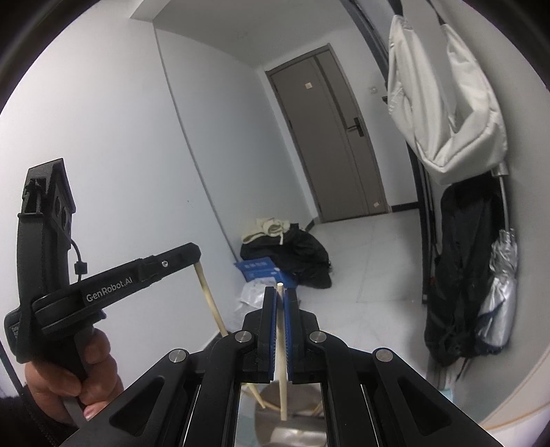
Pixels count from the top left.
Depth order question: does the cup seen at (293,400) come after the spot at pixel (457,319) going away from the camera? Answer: No
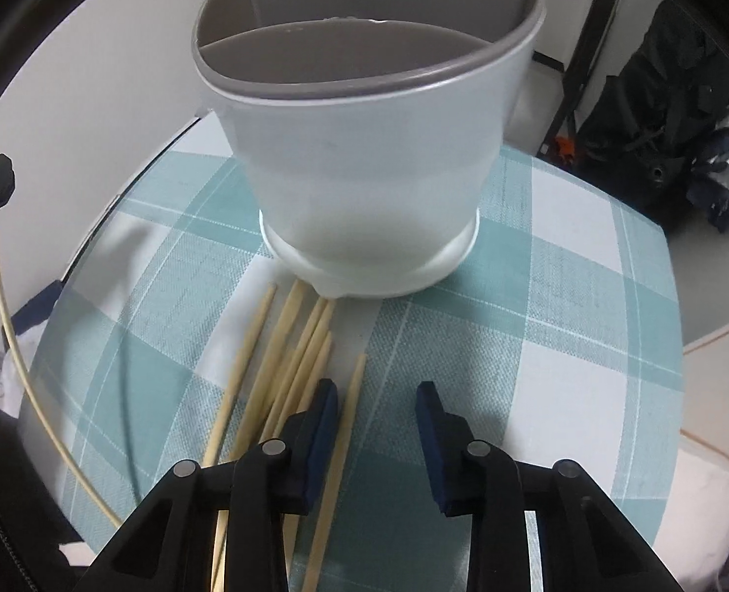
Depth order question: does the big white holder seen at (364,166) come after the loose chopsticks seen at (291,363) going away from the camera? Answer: No
